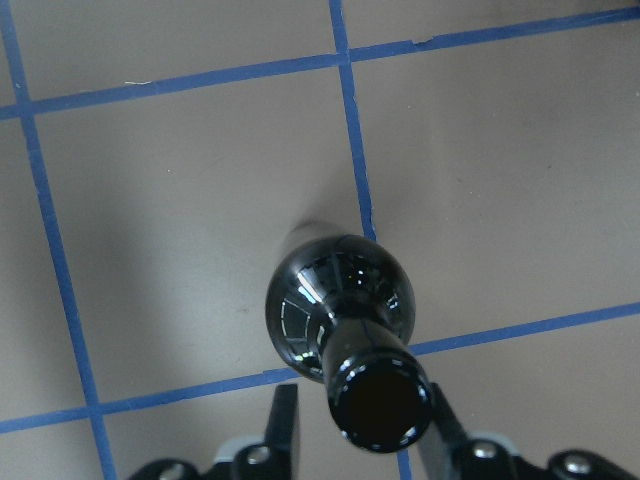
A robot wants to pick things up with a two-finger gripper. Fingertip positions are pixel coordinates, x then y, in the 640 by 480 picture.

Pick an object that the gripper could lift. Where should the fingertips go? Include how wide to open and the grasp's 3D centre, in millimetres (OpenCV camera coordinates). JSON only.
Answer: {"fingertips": [[260, 397], [462, 308]], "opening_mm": 74, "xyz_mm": [12, 39, 155]}

